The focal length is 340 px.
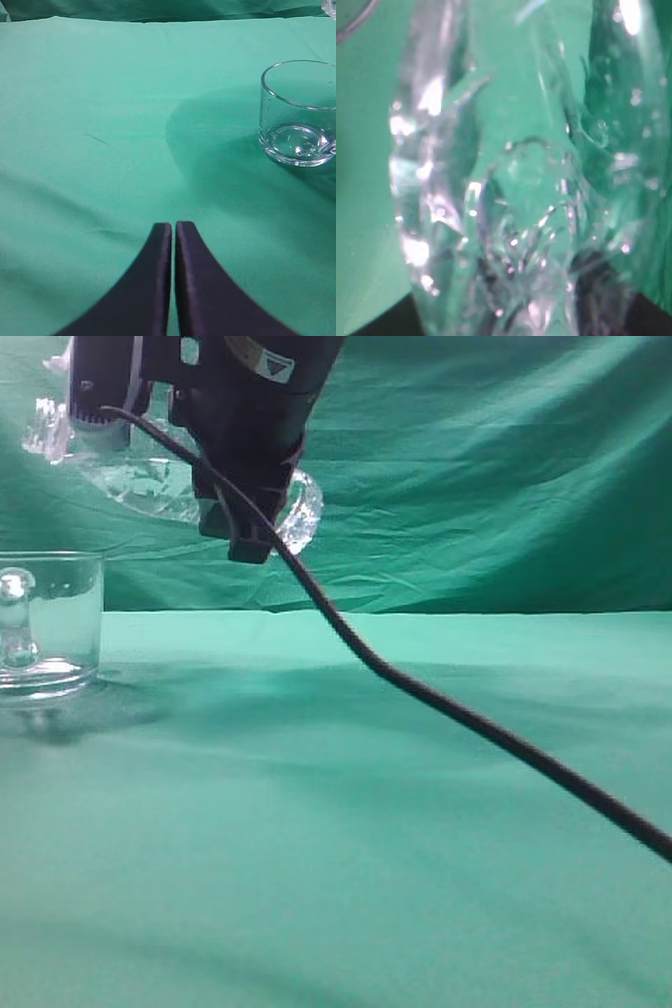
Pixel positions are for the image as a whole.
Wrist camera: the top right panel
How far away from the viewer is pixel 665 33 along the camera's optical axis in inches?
15.07

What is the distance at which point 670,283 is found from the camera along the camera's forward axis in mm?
368

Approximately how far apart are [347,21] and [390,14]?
0.03m

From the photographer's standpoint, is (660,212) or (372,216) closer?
(372,216)

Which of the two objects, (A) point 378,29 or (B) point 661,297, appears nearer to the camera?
(A) point 378,29

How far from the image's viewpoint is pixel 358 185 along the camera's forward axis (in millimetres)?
189

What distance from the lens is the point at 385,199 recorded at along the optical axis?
8.04 inches

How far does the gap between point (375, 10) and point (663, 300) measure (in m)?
0.38

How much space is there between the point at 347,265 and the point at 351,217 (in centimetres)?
2.5

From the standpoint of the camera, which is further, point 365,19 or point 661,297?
point 661,297

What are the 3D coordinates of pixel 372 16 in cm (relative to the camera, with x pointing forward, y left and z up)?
(18.8, 7.0, 8.1)

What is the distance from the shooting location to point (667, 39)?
0.38 meters

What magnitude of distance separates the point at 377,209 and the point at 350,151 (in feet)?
0.12

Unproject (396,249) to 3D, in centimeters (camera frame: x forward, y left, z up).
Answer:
(21.3, 6.4, -4.9)

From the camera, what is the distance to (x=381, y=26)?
0.19 meters

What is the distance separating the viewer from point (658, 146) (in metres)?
0.38

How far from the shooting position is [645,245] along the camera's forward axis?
384mm

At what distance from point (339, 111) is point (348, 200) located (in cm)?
4.6

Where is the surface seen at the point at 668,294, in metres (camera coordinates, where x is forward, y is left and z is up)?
(0.369, -0.178, -0.136)

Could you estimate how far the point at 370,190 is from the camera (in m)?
0.20

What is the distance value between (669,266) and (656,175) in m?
0.10
